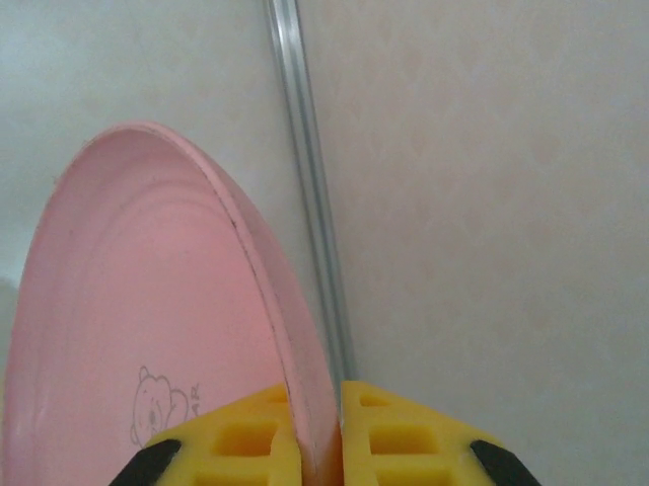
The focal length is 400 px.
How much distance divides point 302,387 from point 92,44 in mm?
496

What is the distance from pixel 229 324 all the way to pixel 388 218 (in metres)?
0.389

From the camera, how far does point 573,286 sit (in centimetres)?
31.1

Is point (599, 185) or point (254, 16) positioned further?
point (254, 16)

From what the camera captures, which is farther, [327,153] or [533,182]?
[327,153]

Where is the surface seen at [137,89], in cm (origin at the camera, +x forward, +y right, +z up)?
(45.7, -21.5, 18.1)

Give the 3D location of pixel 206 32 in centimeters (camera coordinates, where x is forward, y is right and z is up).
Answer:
(48.3, -14.4, 26.1)

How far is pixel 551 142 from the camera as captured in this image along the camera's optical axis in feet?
0.953

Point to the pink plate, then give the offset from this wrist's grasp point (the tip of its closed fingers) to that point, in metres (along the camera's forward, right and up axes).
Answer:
(152, 323), offset (0.057, -0.066, 0.007)

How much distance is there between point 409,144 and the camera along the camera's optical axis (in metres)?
0.418

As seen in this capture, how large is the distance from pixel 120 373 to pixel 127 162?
0.087 metres

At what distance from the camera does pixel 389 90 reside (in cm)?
41.6

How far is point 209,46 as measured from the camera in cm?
48.9

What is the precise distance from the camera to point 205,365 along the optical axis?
0.420ft

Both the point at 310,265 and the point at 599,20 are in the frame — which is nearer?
the point at 599,20

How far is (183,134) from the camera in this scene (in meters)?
0.497

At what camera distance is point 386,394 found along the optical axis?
0.081m

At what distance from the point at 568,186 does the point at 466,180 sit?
0.093m
